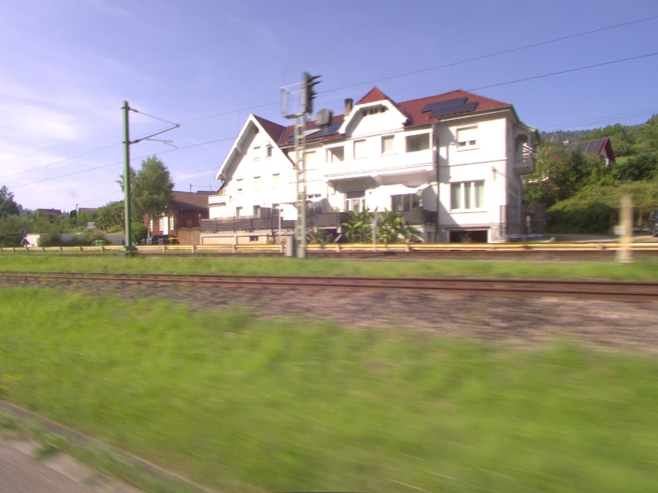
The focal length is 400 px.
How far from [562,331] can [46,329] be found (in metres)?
8.21

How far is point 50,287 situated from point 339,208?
2455 centimetres

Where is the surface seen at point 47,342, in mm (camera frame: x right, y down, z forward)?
(-4217, 1378, 5939)

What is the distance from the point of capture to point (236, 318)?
659 cm

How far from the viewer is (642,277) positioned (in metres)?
7.83

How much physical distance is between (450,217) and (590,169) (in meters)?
21.9

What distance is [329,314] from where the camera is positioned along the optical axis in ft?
20.8

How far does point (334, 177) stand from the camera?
32301mm

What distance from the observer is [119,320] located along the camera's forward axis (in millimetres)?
7429

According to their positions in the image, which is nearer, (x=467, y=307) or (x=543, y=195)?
(x=467, y=307)

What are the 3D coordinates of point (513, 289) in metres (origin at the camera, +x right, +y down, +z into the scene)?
(3.40, 0.76, 7.52)

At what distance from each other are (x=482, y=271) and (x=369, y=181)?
22.4 meters

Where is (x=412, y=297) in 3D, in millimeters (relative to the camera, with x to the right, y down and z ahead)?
(1352, 789, 6538)

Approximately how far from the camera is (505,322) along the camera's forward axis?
17.3ft

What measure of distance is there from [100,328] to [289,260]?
24.1 feet

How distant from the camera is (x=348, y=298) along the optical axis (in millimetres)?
6970

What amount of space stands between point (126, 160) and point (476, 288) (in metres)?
19.0

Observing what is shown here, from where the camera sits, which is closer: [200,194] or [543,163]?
[543,163]

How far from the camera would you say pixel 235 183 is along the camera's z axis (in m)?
39.9

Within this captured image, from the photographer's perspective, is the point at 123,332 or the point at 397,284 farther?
the point at 397,284

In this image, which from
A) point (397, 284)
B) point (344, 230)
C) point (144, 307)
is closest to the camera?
point (144, 307)

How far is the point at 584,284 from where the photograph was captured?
7105 millimetres

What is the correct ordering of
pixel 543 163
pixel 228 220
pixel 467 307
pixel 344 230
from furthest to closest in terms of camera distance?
pixel 543 163 > pixel 228 220 > pixel 344 230 > pixel 467 307
